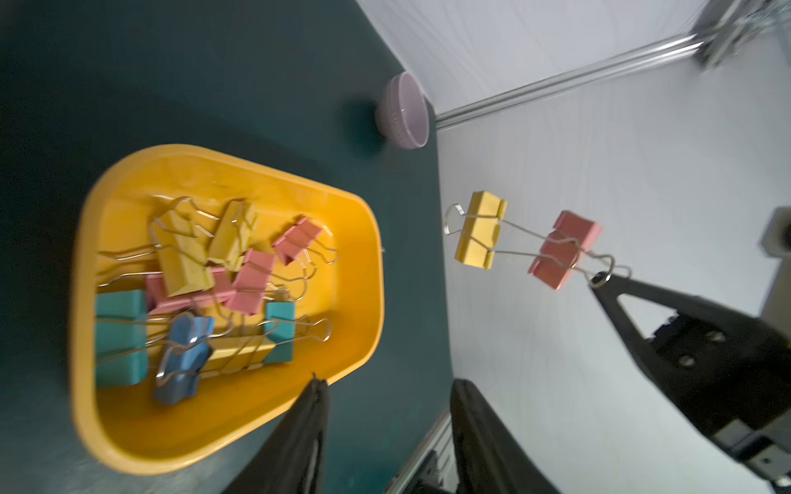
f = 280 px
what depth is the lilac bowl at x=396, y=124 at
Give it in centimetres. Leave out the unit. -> 43
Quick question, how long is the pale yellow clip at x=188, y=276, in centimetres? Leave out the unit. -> 5
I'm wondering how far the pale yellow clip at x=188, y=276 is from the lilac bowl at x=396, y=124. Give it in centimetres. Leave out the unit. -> 34
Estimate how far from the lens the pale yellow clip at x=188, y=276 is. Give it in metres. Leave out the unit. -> 0.18
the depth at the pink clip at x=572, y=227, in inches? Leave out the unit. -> 8
